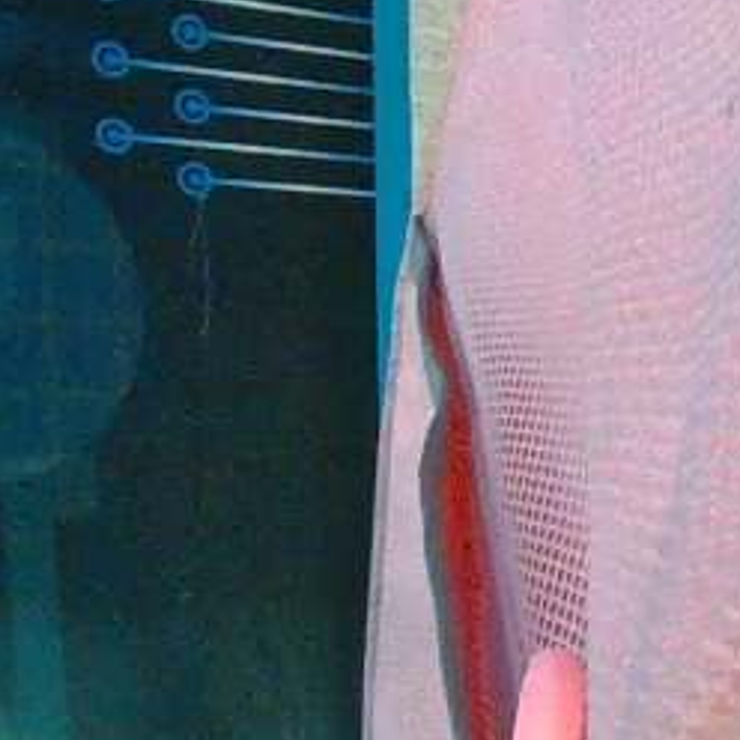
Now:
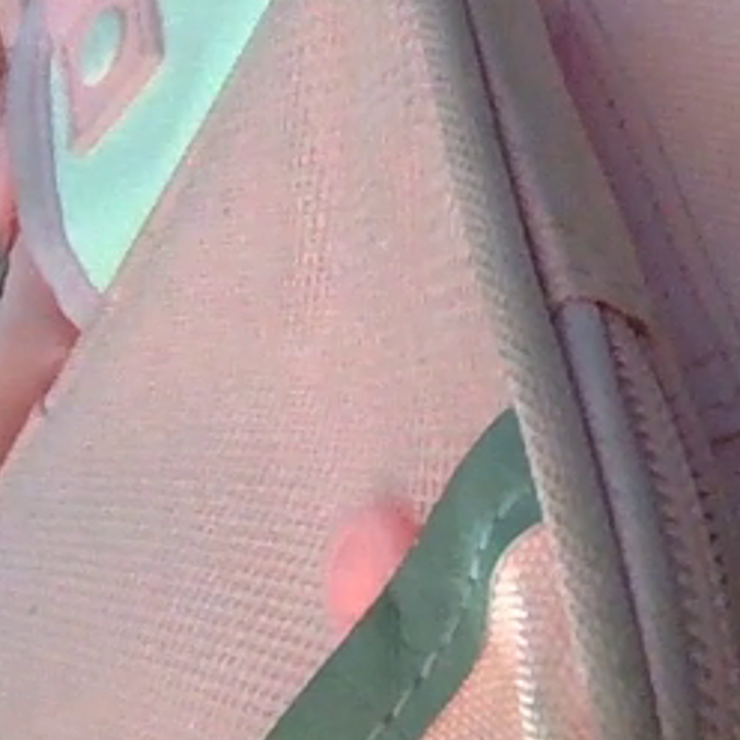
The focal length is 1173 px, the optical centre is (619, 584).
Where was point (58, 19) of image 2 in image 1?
out of view
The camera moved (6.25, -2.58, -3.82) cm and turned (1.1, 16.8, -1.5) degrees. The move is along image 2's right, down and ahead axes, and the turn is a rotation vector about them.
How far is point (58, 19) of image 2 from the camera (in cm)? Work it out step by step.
In image 1: out of view, so can't triangulate
Depth by eye ≈ 19.4 cm
